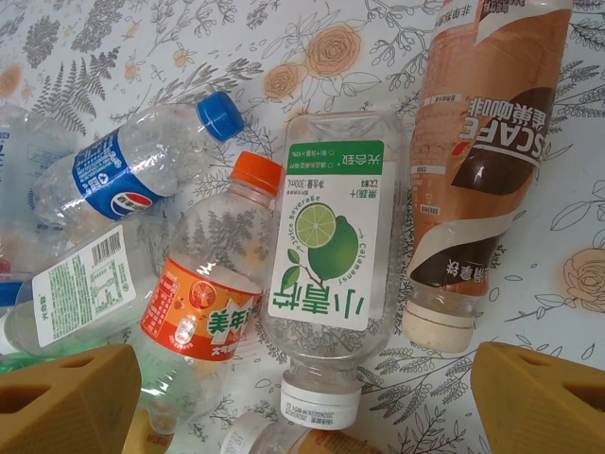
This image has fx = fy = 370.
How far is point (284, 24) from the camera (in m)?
0.274
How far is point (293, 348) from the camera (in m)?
0.184
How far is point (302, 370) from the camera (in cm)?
18.4
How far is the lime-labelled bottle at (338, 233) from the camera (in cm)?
18.2
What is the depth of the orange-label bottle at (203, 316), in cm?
20.3
